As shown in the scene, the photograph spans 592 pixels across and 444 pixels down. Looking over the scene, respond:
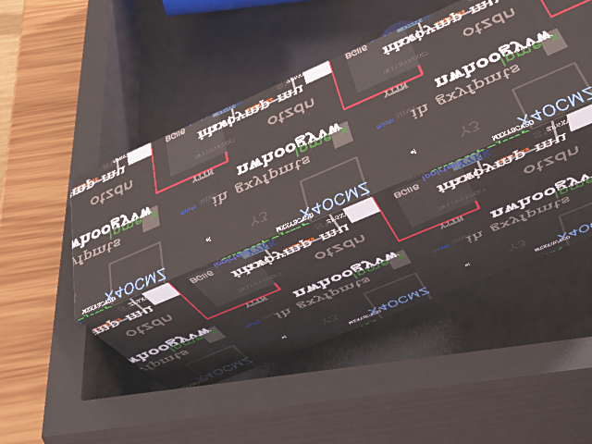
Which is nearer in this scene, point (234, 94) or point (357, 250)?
point (357, 250)

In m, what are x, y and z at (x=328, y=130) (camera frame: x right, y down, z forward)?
(0.011, -0.030, 0.293)

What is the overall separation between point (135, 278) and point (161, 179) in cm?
4.0

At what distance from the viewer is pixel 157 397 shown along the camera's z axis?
0.28 meters

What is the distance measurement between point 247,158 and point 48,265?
160 mm

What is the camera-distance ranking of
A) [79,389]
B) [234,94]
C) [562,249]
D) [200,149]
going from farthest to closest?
[234,94] → [562,249] → [200,149] → [79,389]

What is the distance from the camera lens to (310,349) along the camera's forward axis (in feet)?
1.22

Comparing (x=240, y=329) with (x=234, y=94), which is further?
(x=234, y=94)

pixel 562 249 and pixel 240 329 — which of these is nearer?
pixel 240 329

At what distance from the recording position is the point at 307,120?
0.30 m

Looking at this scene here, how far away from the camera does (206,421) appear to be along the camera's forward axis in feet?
0.89

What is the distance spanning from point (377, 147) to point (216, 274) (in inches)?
2.62

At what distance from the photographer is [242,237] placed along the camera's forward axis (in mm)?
283

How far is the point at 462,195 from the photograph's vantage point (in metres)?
0.28

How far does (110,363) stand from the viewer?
12.97 inches

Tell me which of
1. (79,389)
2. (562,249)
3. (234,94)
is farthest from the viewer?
(234,94)

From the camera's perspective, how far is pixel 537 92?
0.27m

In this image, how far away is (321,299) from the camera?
0.31 meters

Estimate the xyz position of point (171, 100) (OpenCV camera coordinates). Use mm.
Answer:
(-70, -68, 496)

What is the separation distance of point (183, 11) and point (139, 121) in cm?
6.5

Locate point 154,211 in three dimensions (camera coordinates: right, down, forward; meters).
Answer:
(-0.049, -0.004, 0.306)

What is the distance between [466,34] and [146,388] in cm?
19.0
